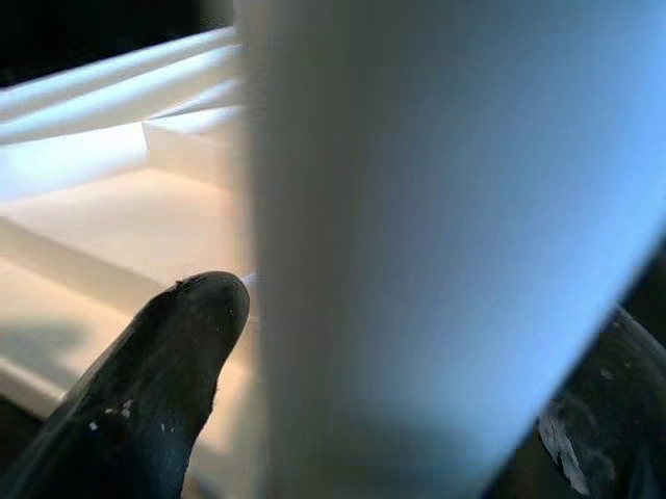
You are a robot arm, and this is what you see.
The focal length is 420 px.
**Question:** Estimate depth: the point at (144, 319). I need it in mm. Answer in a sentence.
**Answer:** The distance from the camera to the point at (144, 319) is 75 mm.

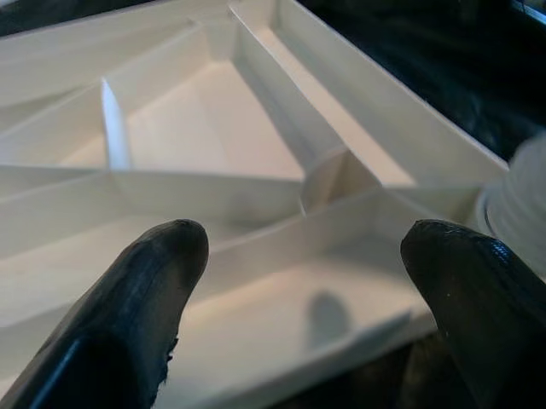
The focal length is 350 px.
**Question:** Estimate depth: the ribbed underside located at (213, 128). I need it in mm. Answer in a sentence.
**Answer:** The distance from the camera to the ribbed underside located at (213, 128) is 222 mm.

